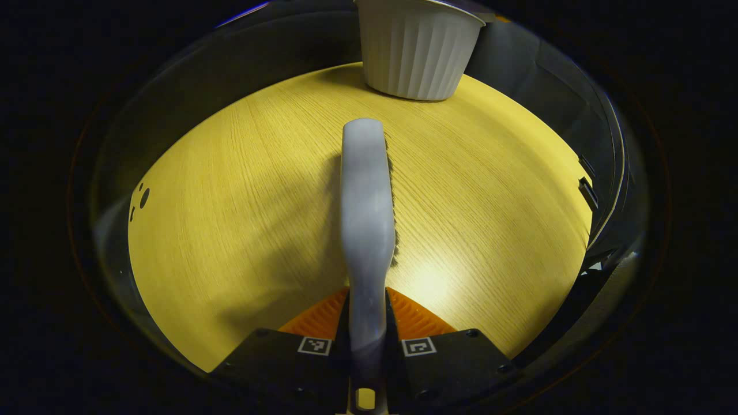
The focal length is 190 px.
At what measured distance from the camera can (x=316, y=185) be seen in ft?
0.459

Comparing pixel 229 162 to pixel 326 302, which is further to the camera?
pixel 229 162

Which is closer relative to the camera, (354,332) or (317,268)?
(354,332)

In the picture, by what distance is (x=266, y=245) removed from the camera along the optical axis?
120 millimetres

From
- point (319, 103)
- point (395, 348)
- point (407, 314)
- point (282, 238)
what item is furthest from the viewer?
point (319, 103)

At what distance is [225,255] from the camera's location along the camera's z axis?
0.114m

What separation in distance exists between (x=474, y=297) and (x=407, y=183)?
11.6 centimetres

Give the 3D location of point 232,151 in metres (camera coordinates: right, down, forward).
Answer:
(-0.151, -0.076, 0.153)

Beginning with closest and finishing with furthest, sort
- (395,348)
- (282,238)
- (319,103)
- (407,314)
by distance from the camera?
1. (395,348)
2. (407,314)
3. (282,238)
4. (319,103)

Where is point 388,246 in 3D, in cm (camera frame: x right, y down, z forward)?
(1.1, 2.2, 9.9)

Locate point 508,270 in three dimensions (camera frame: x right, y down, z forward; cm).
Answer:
(11.9, 5.7, 11.6)

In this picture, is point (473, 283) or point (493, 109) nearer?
point (473, 283)

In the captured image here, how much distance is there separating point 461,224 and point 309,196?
12.1cm

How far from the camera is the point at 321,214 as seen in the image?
0.131m

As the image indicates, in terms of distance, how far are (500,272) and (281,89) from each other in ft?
1.248

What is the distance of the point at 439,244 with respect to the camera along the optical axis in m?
0.125

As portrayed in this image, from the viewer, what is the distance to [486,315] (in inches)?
4.02

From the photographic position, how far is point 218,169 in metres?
0.144

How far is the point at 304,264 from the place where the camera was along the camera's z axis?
0.117 m

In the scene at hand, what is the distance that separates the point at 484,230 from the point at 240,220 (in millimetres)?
201

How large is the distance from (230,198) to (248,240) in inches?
2.01

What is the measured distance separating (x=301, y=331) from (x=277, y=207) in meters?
0.101

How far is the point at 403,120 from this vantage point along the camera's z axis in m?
0.175
